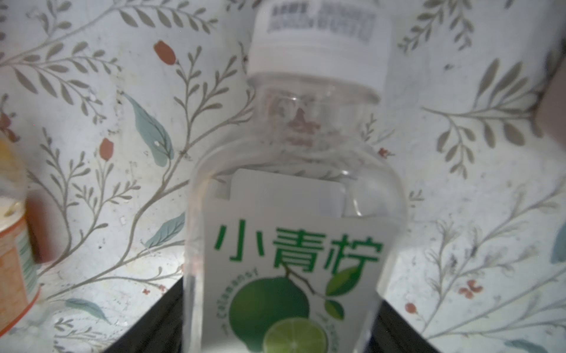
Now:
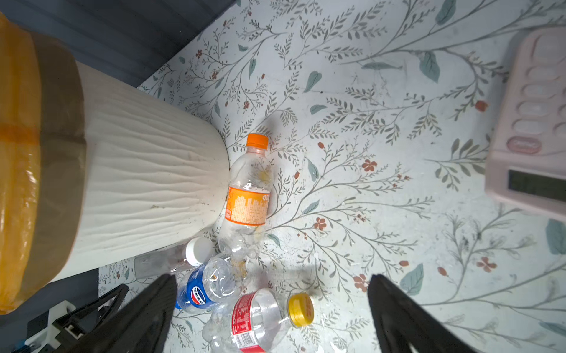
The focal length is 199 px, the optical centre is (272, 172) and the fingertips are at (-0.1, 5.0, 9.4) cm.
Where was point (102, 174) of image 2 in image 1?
out of view
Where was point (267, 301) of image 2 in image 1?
out of view
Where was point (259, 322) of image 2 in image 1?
out of view
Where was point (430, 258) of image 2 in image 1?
[397, 294]
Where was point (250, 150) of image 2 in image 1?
out of view
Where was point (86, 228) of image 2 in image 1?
out of view
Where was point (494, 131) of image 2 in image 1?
out of view
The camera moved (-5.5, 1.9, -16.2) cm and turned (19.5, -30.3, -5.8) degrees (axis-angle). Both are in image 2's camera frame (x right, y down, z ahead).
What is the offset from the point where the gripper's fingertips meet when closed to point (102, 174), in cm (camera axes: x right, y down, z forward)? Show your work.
Match in image 1: out of view, so can't triangulate
Estimated depth ≈ 18.3 cm
Right of the camera = (x - centre x) · depth / focal length = (102 - 272) · 18.3 / 199 = -15.6 cm
Down from the camera = (y - centre y) · depth / focal length = (174 - 172) · 18.3 / 199 = 0.2 cm
From the fingertips = (right, down, depth) - fingertips = (-15.6, 0.2, 18.3) - (-0.1, 5.0, 9.4) = (-15.5, -4.8, 8.9) cm
Is that point where the fingertips would close? no
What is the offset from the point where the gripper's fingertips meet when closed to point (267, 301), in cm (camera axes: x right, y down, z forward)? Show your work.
Match in image 1: out of view, so can't triangulate
Estimated depth ≈ 24.7 cm
Right of the camera ≈ -0.6 cm
Down from the camera ≈ 15.1 cm
From the fingertips = (right, down, depth) - fingertips = (-0.6, 15.1, 24.7) - (-0.1, 5.0, 9.4) = (-0.5, 10.1, 15.3) cm
Is that point where the fingertips would close? no
